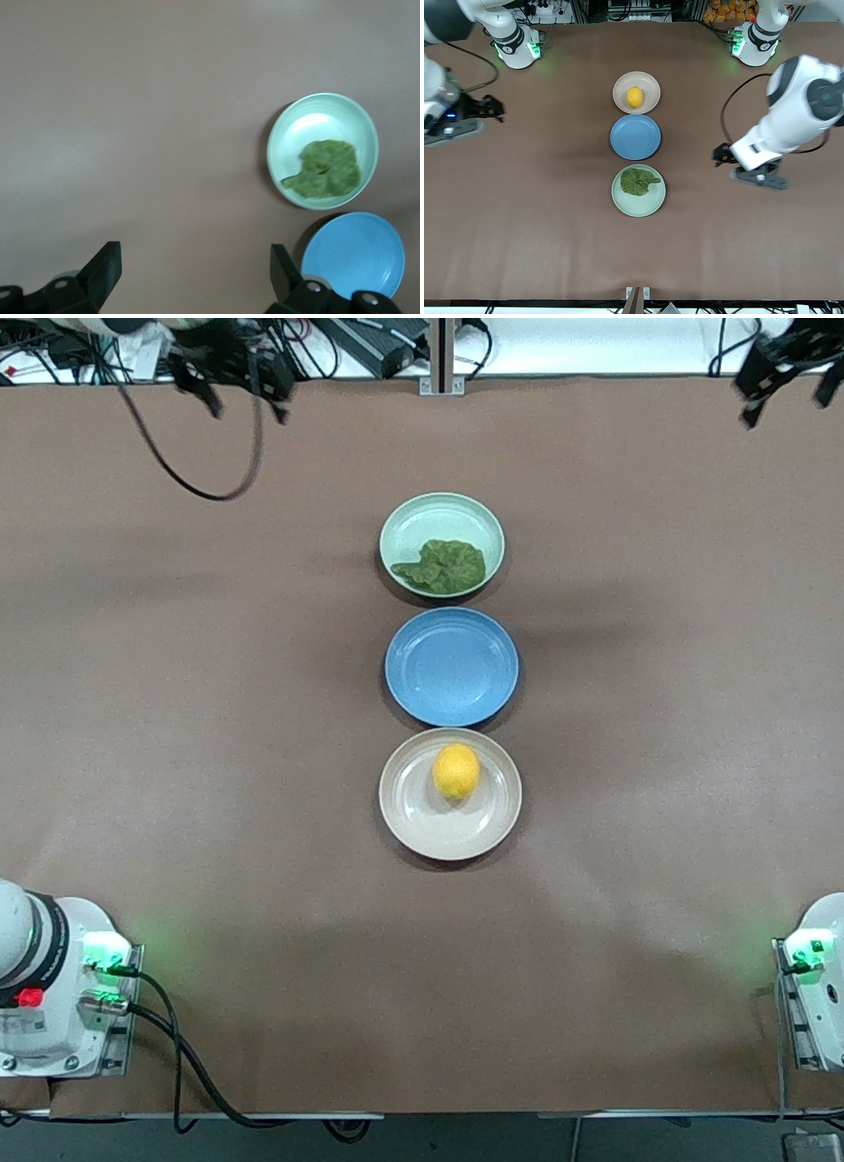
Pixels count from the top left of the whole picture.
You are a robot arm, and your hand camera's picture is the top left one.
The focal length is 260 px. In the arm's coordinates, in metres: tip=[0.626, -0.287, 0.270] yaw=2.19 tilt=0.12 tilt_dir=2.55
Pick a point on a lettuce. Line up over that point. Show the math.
Lettuce: pixel (324, 171)
Going straight down, the gripper lands at: (188, 188)
Gap right in the picture ≈ 0.242 m
Gap up in the picture ≈ 0.024 m
Picture right, in the arm's axes = (cos(yaw), sin(yaw)) = (cos(2.19), sin(2.19)) = (-0.580, 0.814)
Picture up, in the arm's axes = (-sin(yaw), cos(yaw)) = (-0.814, -0.580)
Move = gap right × picture right + gap up × picture up = 0.242 × (-0.580, 0.814) + 0.024 × (-0.814, -0.580) = (-0.160, 0.183) m
Goal = tip + move = (0.626, -0.287) + (-0.160, 0.183) = (0.466, -0.104) m
Distance to move = √((-0.160)² + 0.183²) = 0.243 m
Lined up before the move (within 0.02 m)? 0.243 ≥ 0.02, so no
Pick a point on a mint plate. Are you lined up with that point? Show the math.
Mint plate: pixel (308, 123)
Going straight down, the gripper lands at: (188, 188)
Gap right in the picture ≈ 0.219 m
Gap up in the picture ≈ 0.111 m
Picture right, in the arm's axes = (cos(yaw), sin(yaw)) = (cos(2.19), sin(2.19)) = (-0.580, 0.814)
Picture up, in the arm's axes = (-sin(yaw), cos(yaw)) = (-0.814, -0.580)
Move = gap right × picture right + gap up × picture up = 0.219 × (-0.580, 0.814) + 0.111 × (-0.814, -0.580) = (-0.217, 0.114) m
Goal = tip + move = (0.626, -0.287) + (-0.217, 0.114) = (0.409, -0.173) m
Distance to move = √((-0.217)² + 0.114²) = 0.245 m
Lined up (within 0.02 m)? 0.245 ≥ 0.02, so no
